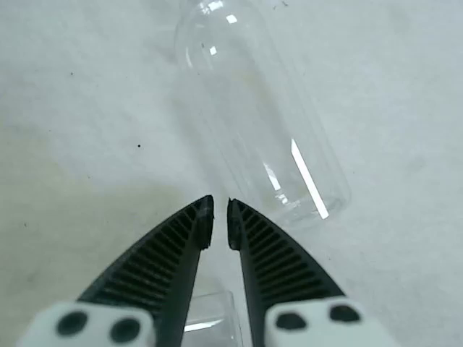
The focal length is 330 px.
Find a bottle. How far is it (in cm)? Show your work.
Position in the image: (251, 116)
Edges: (203, 137), (296, 87)
Apparent size = √((296 − 203)² + (137 − 87)²) = 106 px
Actual size ≈ 5.0 cm
Depth = focal length × actual size / apparent size = 330 × 5.0 / 106 = 15.6 cm
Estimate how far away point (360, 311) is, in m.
0.07
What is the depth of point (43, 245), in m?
0.15
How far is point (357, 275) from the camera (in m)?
0.17
